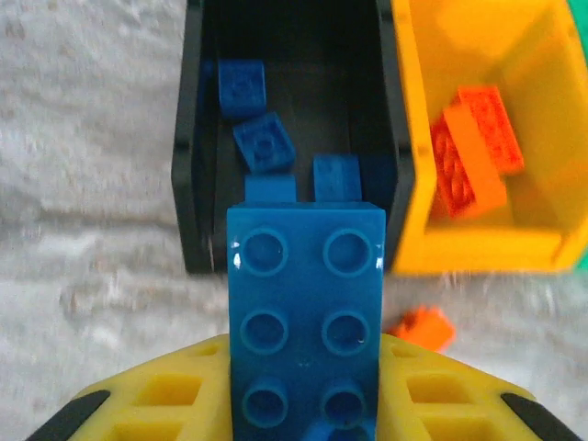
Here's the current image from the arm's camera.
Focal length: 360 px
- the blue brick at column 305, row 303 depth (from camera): 7.0 centimetres
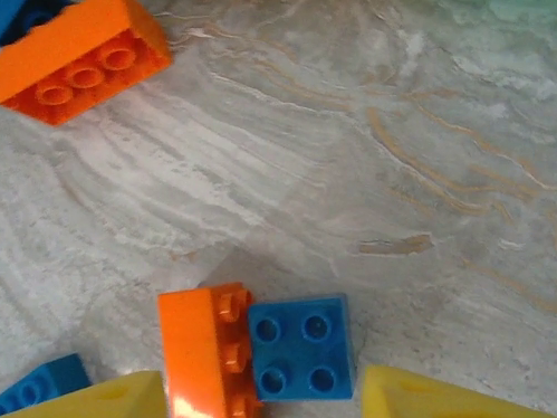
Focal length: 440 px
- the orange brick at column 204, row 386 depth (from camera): 13.3 centimetres
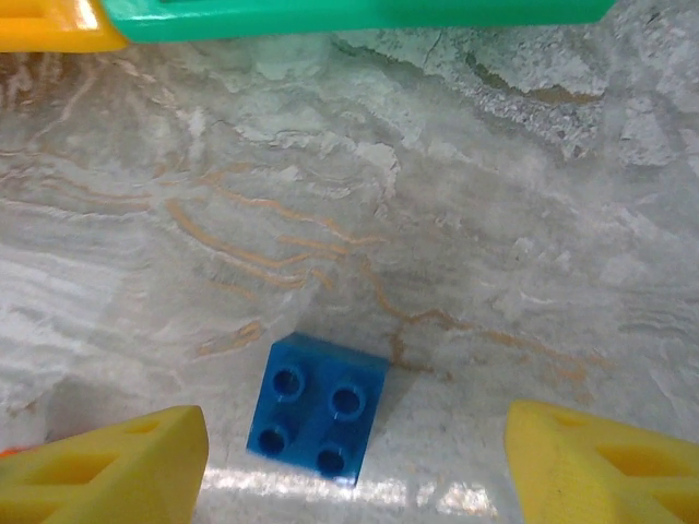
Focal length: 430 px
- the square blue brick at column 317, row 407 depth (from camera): 11.3 centimetres
